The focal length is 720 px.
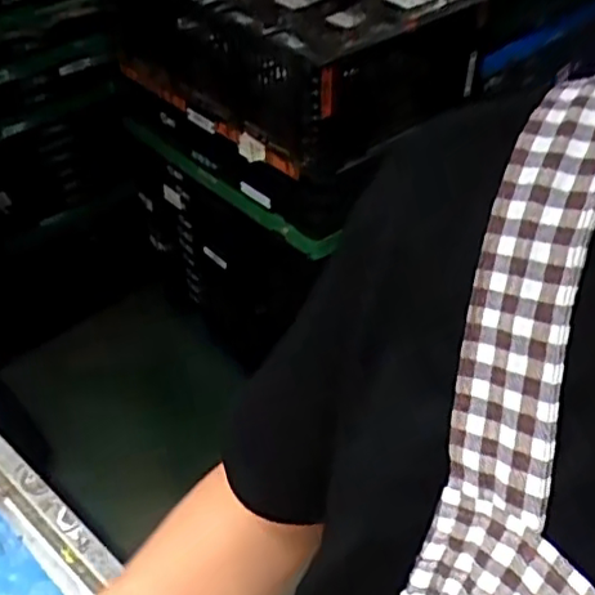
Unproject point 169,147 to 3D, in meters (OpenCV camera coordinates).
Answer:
(-0.215, -0.252, 1.222)

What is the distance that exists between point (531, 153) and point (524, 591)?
0.137 m

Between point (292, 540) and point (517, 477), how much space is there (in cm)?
22.5

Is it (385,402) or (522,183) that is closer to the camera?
(522,183)

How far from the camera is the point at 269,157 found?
1.054m

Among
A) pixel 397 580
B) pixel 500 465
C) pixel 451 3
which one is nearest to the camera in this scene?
pixel 500 465

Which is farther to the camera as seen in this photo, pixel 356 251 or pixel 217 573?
pixel 356 251

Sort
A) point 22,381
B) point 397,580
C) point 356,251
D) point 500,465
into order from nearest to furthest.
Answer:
1. point 500,465
2. point 397,580
3. point 356,251
4. point 22,381

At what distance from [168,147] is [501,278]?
1.066 m

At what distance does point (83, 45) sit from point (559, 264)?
4.049 ft

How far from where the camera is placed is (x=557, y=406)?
0.210 m

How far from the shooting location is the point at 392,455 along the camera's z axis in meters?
0.260

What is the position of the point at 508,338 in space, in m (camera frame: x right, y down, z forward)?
(0.066, 0.013, 0.223)

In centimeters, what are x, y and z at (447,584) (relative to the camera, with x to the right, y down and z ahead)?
(5.1, 9.8, 24.0)

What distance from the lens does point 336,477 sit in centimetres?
30.0

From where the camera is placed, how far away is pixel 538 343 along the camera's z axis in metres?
0.215

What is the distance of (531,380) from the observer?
216 mm

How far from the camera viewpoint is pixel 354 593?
0.274 meters

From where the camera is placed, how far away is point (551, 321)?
21.2 cm

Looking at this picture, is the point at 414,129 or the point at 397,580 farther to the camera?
the point at 414,129

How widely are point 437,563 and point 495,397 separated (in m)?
0.063

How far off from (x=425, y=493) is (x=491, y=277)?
7.8 cm

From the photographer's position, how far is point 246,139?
1059 millimetres
